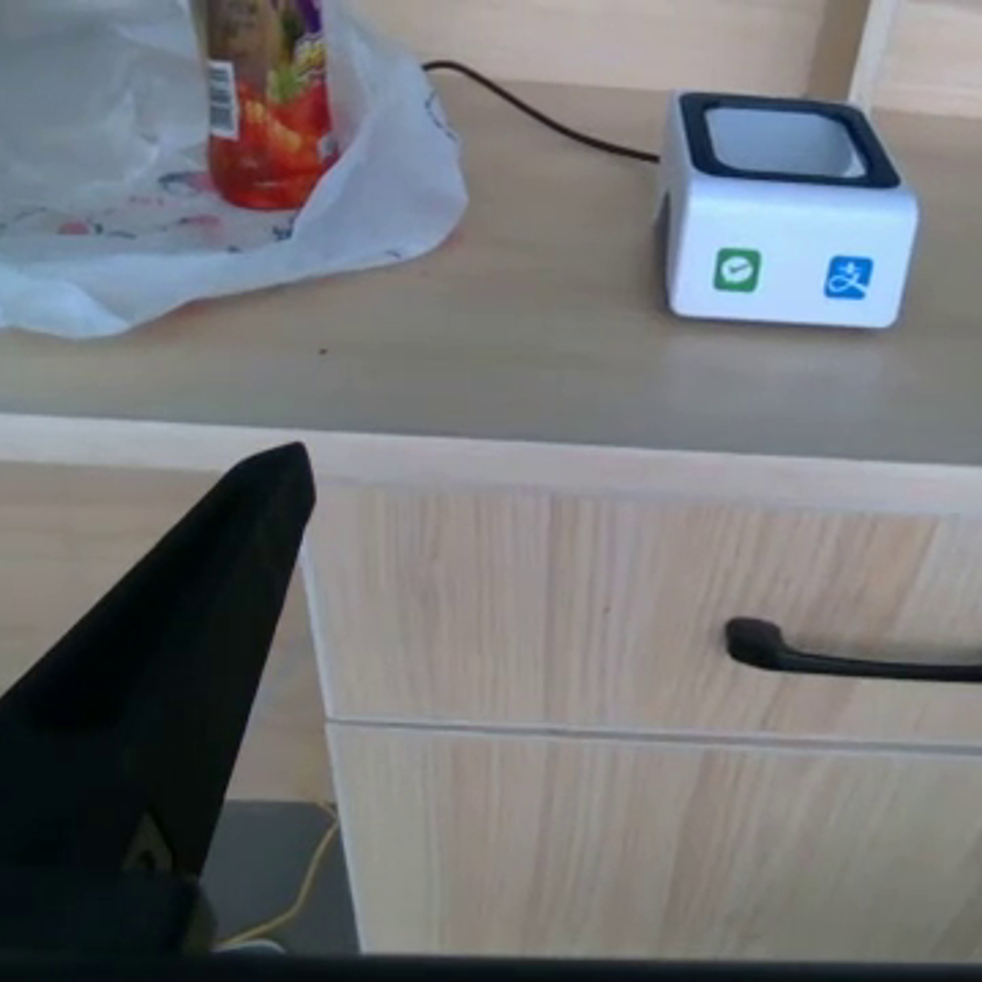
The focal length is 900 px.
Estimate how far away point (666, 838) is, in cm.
45.0
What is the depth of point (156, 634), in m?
0.091
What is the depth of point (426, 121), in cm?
44.5
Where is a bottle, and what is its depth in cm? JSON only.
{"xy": [268, 148], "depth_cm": 42.8}
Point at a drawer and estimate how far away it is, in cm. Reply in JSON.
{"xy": [525, 609], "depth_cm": 35.3}
